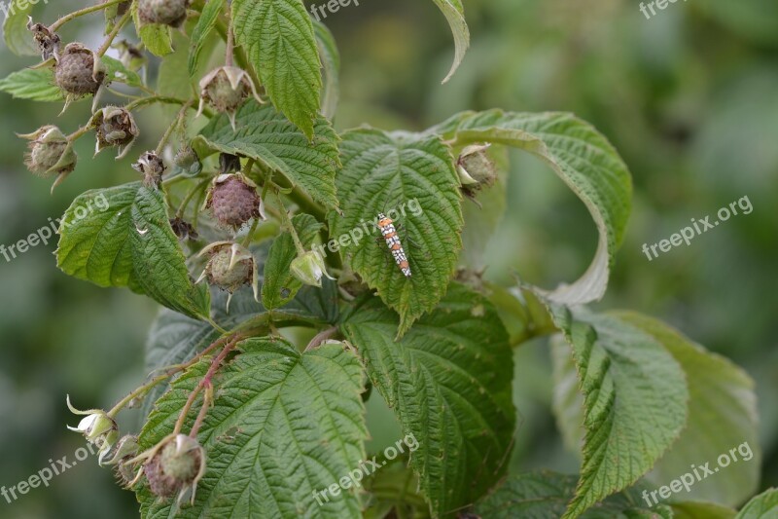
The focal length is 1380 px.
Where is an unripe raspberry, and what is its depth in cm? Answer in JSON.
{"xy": [229, 268], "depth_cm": 25.6}
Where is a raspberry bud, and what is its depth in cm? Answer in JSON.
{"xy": [175, 466], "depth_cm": 24.0}
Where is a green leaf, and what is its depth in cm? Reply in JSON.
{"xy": [444, 390], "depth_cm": 27.5}
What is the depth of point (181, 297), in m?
0.262
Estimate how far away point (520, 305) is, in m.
0.331
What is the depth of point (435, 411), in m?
0.272
